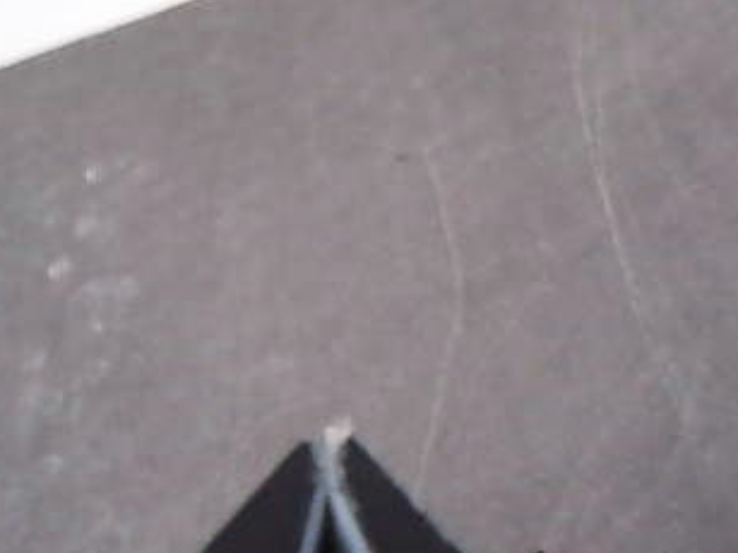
The depth of the surface at (522,352) is 42.2 cm.
The surface at (66,450) sits 45.4 cm from the camera.
The surface at (722,68) has a depth from the camera of 52.2 cm.
Of the surface at (568,104) and the surface at (299,518), the lower depth value goes to the surface at (299,518).
The distance between the camera and the surface at (443,470) comes out to 39.1 cm.
A string stretched from the surface at (633,373) to the surface at (522,352) would measure 4.4 cm.
The surface at (633,373) appears at a camera distance of 39.9 cm.
From the surface at (299,518) to the surface at (568,104) it is 45.8 cm.
